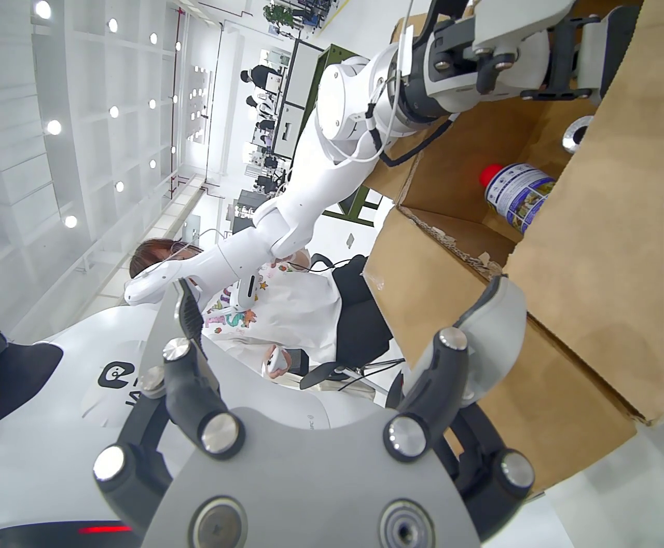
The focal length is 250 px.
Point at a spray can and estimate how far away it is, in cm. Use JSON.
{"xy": [517, 189], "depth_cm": 26.3}
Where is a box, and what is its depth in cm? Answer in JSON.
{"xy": [582, 242], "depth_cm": 13.6}
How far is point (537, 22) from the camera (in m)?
0.081
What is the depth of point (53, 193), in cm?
378.2
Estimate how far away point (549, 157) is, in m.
0.286
